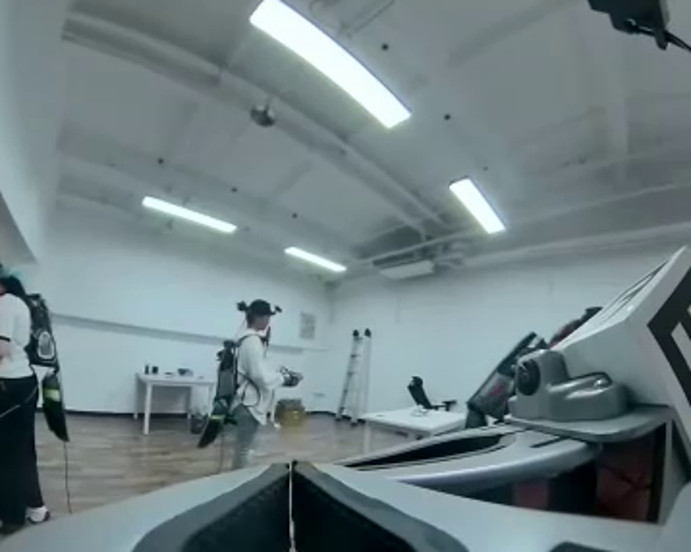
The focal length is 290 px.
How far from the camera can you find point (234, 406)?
1753mm

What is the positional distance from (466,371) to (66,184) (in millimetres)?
6636

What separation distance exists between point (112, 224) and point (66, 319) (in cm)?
166.5

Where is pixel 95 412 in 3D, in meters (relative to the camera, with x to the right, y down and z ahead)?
(-3.672, 1.990, 3.070)

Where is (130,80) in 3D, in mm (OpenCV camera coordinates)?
(-1891, -1964, 2090)

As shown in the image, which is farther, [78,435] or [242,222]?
[242,222]

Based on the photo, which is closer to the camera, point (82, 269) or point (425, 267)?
point (82, 269)

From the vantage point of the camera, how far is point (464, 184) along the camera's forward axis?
278.2cm

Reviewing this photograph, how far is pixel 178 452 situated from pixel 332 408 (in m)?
3.92

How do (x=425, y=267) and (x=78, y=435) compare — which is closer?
(x=78, y=435)

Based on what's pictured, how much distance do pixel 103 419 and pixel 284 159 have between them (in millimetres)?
4437

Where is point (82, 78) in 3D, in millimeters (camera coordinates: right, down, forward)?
(-2331, -2034, 1864)

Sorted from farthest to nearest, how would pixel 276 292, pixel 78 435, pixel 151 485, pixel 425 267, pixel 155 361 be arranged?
pixel 276 292, pixel 425 267, pixel 155 361, pixel 78 435, pixel 151 485

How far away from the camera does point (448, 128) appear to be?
10.215 ft

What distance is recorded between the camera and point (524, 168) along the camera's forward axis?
3583mm

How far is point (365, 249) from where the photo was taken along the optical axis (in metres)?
5.73

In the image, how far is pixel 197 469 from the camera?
85.28 inches

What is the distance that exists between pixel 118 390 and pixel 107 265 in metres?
2.01

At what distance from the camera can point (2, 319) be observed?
29.73 inches

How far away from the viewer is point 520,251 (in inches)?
159.51

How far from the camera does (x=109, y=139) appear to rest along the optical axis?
106.04 inches

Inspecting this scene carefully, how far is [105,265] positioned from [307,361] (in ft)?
14.44

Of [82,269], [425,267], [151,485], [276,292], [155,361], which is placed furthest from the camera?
[276,292]
